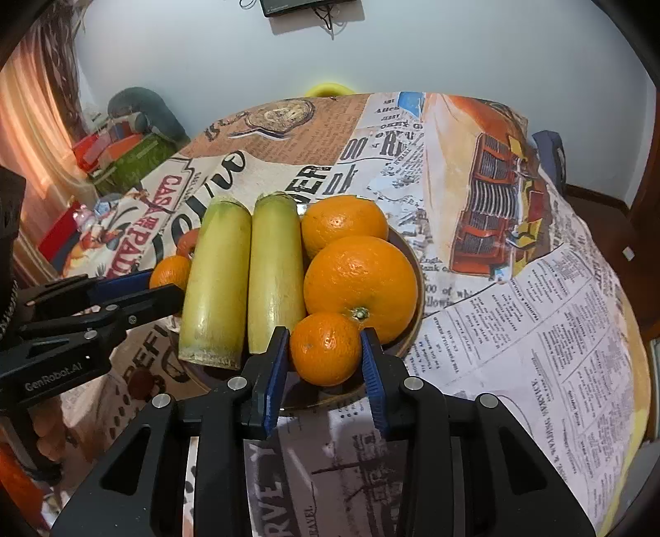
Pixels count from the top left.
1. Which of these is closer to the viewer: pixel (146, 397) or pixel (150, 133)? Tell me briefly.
Pixel (146, 397) is nearer.
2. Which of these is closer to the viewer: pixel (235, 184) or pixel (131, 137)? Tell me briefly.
Pixel (235, 184) is nearer.
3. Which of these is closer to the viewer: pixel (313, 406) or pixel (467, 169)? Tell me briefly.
Pixel (313, 406) is nearer.
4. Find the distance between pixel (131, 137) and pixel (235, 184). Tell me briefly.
It comes to 133.6 cm.
